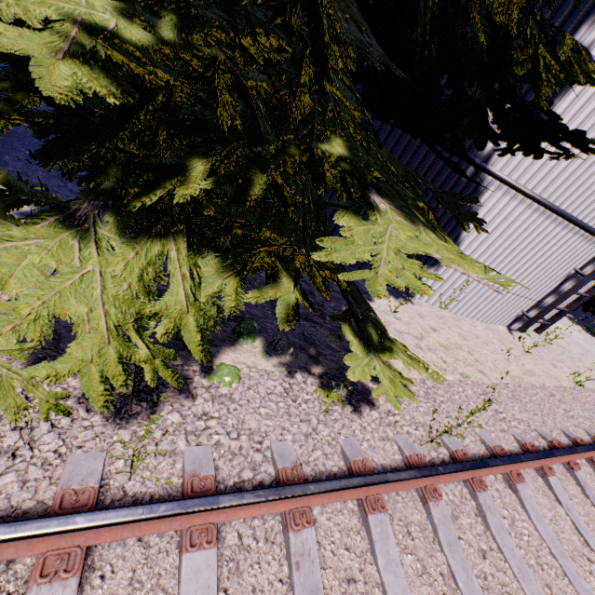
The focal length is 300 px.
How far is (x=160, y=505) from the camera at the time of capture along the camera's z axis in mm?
1887

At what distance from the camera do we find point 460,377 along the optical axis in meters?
5.26

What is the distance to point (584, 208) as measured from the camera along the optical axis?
5610 millimetres

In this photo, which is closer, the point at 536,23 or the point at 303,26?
the point at 536,23

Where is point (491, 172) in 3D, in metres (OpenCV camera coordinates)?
(3.33, -2.15, 5.13)

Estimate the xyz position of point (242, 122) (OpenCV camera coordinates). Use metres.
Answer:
(-0.43, -1.37, 2.33)

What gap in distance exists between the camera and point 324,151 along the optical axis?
8.35ft

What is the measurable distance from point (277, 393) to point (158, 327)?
165 cm

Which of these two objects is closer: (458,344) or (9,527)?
(9,527)

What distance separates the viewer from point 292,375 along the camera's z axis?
144 inches

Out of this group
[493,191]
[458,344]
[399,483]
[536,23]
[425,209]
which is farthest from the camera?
[458,344]

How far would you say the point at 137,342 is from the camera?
76.5 inches

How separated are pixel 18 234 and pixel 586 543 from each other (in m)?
6.37

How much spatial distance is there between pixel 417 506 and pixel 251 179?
3.37m

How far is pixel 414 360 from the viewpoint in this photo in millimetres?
3527

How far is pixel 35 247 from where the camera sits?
1836 millimetres

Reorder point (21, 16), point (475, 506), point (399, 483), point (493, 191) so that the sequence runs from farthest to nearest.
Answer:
1. point (493, 191)
2. point (475, 506)
3. point (399, 483)
4. point (21, 16)

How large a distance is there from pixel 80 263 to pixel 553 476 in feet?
19.4

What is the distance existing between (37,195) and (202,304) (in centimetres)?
130

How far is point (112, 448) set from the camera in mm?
2230

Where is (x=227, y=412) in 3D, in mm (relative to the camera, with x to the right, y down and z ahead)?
(-673, 1103, 2866)

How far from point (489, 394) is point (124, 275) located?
5.73 metres

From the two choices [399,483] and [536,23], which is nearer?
[536,23]
